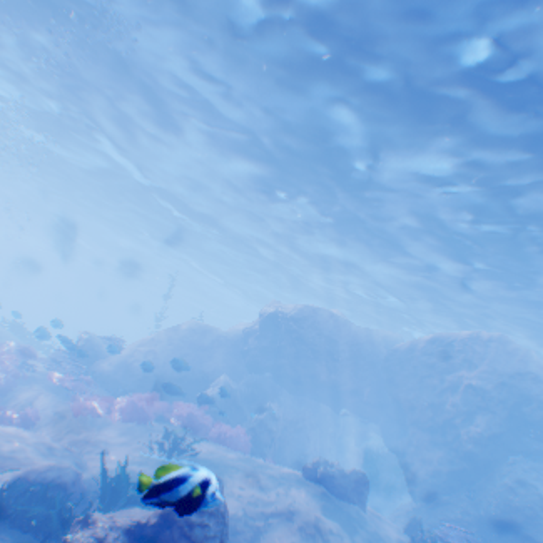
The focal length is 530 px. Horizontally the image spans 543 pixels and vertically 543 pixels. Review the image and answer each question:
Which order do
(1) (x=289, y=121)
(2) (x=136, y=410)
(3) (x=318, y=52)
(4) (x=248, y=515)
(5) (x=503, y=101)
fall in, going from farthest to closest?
1. (1) (x=289, y=121)
2. (2) (x=136, y=410)
3. (3) (x=318, y=52)
4. (5) (x=503, y=101)
5. (4) (x=248, y=515)

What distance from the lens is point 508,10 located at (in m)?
11.3

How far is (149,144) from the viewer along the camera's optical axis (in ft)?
82.0

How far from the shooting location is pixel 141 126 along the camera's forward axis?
23.5m

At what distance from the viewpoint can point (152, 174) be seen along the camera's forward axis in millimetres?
28529

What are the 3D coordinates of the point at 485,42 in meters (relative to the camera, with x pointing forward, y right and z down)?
(12.20, 4.69, -4.94)

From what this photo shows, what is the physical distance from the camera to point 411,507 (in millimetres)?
20287

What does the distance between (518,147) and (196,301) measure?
170 feet

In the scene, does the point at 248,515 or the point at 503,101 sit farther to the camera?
the point at 503,101

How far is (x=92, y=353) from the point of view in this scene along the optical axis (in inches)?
928

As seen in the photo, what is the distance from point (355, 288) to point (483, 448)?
1521cm

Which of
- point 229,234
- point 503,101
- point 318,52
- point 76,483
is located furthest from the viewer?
point 229,234

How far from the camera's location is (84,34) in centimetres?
1849

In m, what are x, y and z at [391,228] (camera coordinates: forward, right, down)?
(22.95, 5.11, -1.72)

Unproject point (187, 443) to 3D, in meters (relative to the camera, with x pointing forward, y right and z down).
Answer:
(14.89, -2.39, 4.97)

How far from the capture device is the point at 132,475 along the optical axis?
12.9 metres

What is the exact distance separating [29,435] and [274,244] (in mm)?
20119

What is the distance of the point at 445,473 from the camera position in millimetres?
19553

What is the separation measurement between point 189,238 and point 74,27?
2011 centimetres

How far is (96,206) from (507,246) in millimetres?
29289

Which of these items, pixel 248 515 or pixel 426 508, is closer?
pixel 248 515

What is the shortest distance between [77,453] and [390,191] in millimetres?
13764
